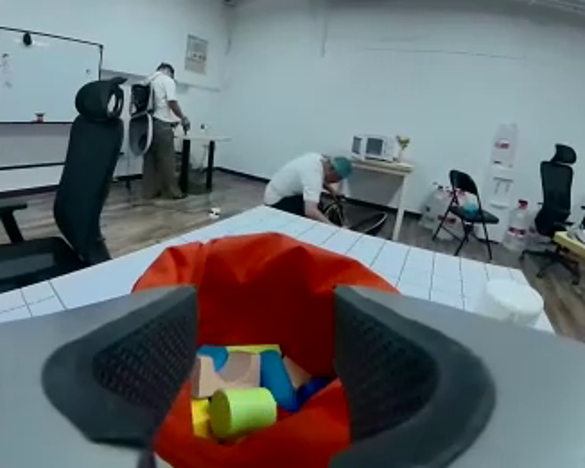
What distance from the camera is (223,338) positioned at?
224mm

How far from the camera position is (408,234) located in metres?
2.920

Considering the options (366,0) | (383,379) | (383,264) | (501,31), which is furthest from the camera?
(366,0)

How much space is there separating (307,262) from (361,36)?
12.454 ft

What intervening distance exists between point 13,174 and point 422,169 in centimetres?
453.4

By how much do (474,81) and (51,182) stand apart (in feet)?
16.175

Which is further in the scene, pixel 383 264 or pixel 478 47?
pixel 478 47

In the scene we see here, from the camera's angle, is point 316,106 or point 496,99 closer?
point 496,99

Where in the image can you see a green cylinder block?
(239, 411)

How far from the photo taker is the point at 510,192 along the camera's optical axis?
2619 millimetres

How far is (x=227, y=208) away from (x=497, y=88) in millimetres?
3411

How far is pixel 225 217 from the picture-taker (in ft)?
9.096

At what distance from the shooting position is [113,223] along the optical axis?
7.212 ft

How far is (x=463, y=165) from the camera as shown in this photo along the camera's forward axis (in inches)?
112.22

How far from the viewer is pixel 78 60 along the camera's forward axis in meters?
1.924

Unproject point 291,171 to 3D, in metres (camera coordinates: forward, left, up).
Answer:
(2.125, 0.004, 0.492)

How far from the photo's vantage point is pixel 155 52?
2742mm

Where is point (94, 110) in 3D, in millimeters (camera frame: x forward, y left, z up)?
(737, 699, 396)
